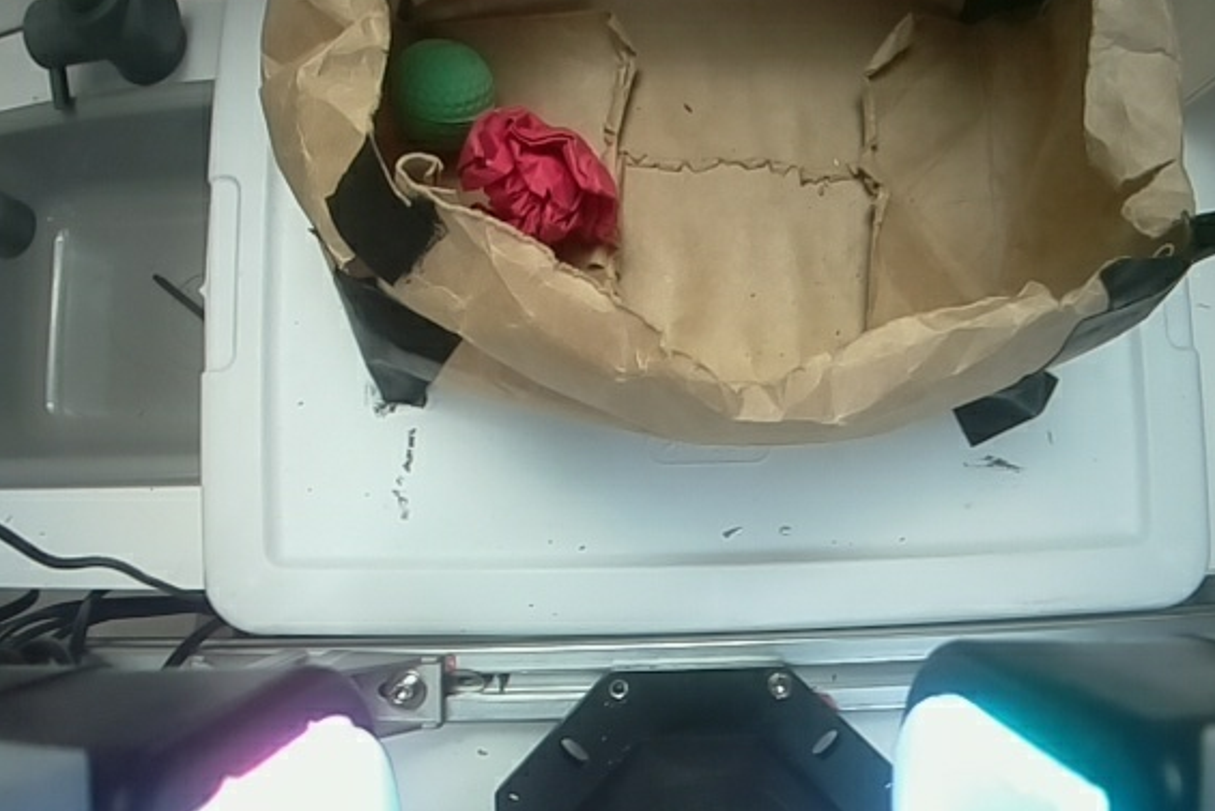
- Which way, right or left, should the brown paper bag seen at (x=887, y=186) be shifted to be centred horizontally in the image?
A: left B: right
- A
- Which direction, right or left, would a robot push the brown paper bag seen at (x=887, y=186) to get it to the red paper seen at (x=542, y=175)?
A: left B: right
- A
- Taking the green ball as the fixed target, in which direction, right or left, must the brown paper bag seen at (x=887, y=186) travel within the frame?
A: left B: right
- A
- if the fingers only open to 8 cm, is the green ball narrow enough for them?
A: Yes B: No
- A
